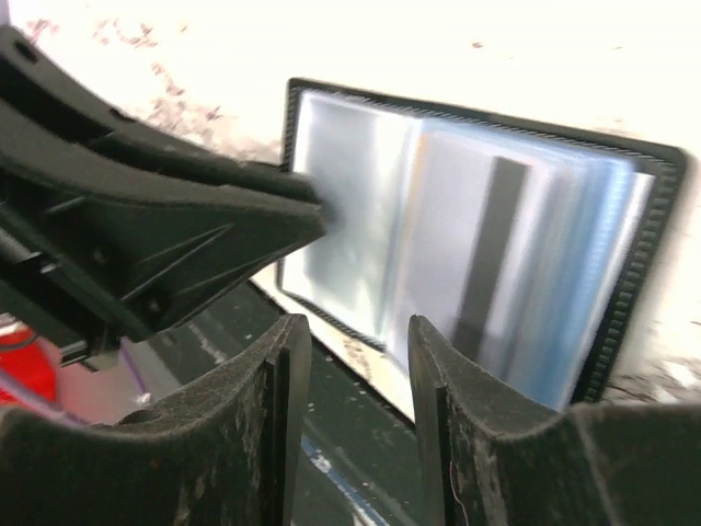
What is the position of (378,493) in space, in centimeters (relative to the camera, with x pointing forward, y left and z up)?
(23.0, -1.4, -11.3)

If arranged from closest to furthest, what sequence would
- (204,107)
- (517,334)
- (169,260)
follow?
(517,334) < (169,260) < (204,107)

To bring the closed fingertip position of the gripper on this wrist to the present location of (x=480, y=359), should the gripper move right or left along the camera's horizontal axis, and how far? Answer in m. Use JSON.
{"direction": "right", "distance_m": 0.044}

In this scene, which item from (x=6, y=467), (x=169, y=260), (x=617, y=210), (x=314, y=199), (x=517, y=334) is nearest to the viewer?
(x=6, y=467)

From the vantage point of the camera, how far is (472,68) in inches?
6.04

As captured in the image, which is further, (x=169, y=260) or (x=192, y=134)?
(x=192, y=134)

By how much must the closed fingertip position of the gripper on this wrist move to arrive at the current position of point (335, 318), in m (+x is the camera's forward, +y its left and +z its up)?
(0.077, 0.009, -0.007)

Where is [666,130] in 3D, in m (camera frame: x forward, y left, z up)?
(0.119, -0.082, 0.034)

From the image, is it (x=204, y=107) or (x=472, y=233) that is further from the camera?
(x=204, y=107)

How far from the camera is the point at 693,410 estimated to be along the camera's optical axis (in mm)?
32

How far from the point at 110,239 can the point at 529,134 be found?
0.144m

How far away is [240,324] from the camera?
290 mm

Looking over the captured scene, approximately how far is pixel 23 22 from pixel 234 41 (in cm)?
35.2

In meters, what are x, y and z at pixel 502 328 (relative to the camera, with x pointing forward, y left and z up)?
(0.159, -0.052, -0.022)

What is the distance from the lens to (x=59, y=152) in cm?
14.3

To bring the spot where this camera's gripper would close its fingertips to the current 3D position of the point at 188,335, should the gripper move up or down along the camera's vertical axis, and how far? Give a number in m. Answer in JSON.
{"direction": "down", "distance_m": 0.031}

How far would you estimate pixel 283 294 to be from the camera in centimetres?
25.3

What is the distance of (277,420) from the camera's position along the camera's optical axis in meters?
0.102

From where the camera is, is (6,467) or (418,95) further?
(418,95)

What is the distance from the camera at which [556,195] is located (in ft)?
0.458

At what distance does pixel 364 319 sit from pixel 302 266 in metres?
0.045

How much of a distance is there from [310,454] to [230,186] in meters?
0.160

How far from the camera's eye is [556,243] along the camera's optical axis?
0.142 m

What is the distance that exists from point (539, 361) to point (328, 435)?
137 millimetres

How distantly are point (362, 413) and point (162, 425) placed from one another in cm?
17.2

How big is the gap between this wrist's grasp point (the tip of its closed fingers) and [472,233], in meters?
0.051

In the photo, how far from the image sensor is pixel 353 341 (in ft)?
0.726
